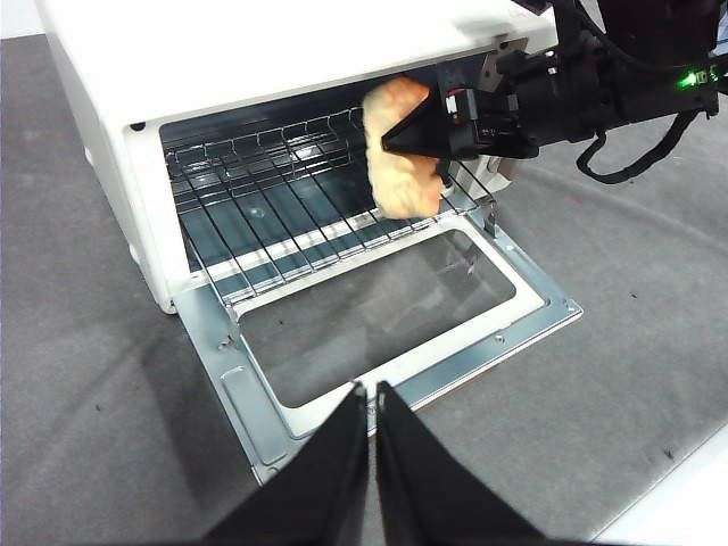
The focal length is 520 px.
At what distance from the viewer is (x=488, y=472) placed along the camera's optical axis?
1.248 ft

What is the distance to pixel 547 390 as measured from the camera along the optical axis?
43.0cm

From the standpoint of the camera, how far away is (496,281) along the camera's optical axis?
0.495 metres

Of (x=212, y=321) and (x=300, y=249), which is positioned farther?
(x=300, y=249)

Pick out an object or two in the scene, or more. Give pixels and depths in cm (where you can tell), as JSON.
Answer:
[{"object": "rack", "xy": [263, 183]}, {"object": "bread", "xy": [400, 171], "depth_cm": 40.7}, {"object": "lowered door", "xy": [535, 308], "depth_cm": 42.8}]

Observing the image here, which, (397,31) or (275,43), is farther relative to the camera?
(397,31)

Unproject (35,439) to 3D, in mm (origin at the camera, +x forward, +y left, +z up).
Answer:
(349, 227, -112)

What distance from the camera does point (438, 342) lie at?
0.396 metres

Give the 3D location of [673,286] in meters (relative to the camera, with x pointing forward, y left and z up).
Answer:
(0.526, -0.305, -0.013)

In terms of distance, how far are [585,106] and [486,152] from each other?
0.069 meters

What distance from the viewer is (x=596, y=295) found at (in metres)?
0.503

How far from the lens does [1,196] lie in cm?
47.6

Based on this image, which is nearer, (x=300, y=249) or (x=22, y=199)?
(x=300, y=249)

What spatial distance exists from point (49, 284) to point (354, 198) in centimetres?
27.2

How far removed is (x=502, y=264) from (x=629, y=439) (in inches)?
6.83

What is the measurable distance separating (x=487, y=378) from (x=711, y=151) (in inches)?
20.08

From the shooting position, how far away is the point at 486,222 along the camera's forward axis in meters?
0.505

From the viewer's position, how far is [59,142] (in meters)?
0.529
